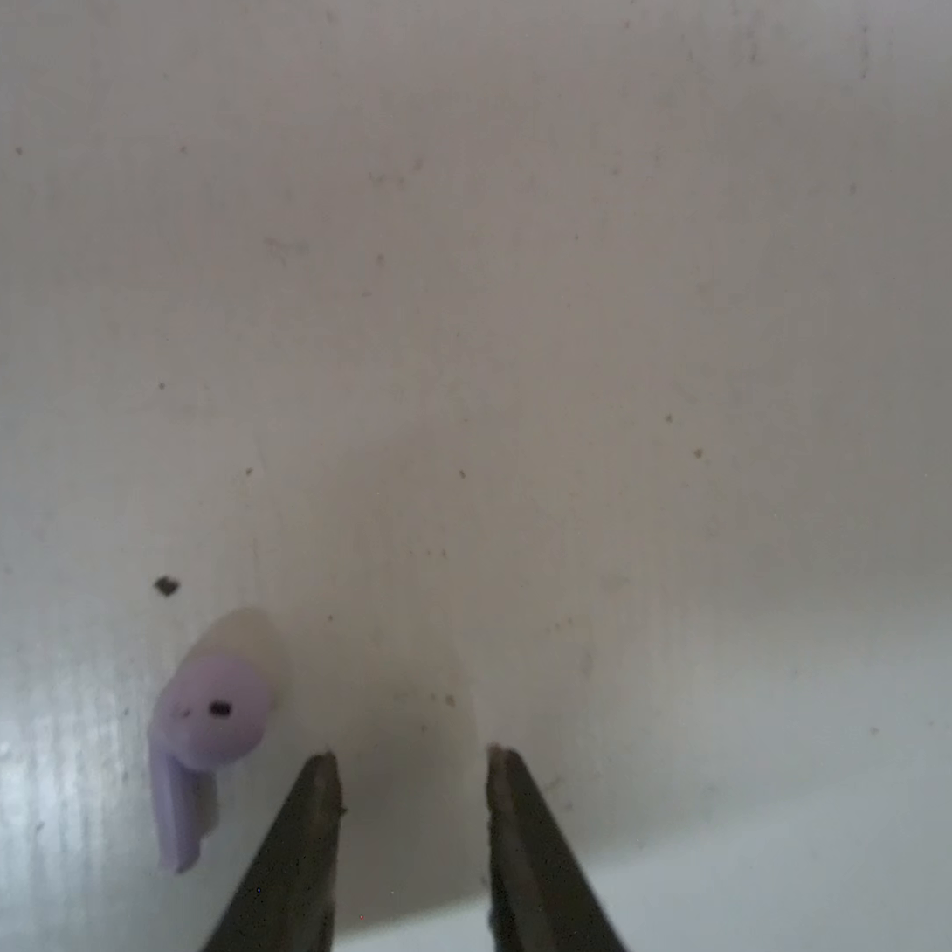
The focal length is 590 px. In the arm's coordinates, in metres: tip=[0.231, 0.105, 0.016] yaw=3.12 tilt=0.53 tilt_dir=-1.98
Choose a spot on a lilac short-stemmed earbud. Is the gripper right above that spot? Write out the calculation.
Lilac short-stemmed earbud: at (215, 698)
Where the gripper would land: (398, 761)
Offset right in the picture ≈ -0.031 m
Offset up in the picture ≈ 0.013 m
Picture right, in the arm's axes = (cos(yaw), sin(yaw)) = (cos(3.12), sin(3.12)) = (-1.000, 0.022)
Picture up, in the arm's axes = (-sin(yaw), cos(yaw)) = (-0.022, -1.000)
Move = offset right · picture right + offset up · picture up = -0.031 · (-1.000, 0.022) + 0.013 · (-0.022, -1.000) = (0.031, -0.014) m
Target = tip + move = (0.231, 0.105) + (0.031, -0.014) = (0.262, 0.091) m
Distance to move = √(0.031² + (-0.014)²) = 0.034 m
Lined up (within 0.02 m)? 0.034 ≥ 0.02, so no
